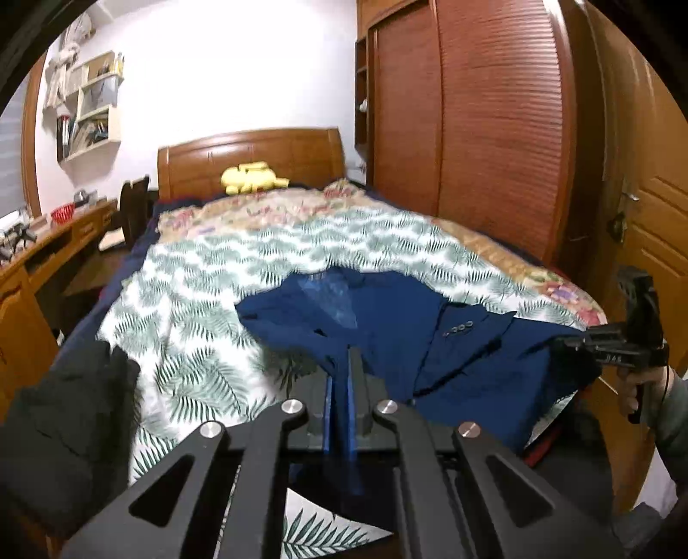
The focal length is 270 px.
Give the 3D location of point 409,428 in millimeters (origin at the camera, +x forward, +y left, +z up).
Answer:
(63, -19, -39)

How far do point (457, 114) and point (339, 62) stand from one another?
1.347 meters

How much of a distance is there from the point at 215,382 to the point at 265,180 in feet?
4.932

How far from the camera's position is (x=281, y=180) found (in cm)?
164.4

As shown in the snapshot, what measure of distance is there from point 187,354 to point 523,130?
1.197 metres

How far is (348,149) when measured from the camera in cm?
198.4

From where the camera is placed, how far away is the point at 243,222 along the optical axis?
123.8cm

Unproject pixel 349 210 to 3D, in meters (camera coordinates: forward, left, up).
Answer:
(1.253, -0.043, 0.371)

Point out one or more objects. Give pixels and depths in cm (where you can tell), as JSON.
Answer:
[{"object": "yellow plush toy", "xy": [252, 176], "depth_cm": 154.9}, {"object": "black garment", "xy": [65, 430]}, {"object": "wooden desk", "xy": [52, 245]}, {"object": "dark blue jacket", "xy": [387, 327]}, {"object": "tall wooden wardrobe", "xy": [473, 129], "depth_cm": 86.9}]

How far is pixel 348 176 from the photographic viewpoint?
2.082 metres

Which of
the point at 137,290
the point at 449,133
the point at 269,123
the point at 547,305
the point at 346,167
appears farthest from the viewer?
the point at 346,167

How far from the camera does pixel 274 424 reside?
0.066m

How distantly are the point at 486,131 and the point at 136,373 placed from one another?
4.316ft

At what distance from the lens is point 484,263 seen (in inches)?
28.11

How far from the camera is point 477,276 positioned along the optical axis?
0.674 m

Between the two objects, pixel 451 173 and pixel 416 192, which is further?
pixel 416 192

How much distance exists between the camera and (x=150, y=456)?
0.757 ft

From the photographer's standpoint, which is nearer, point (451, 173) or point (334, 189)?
point (451, 173)
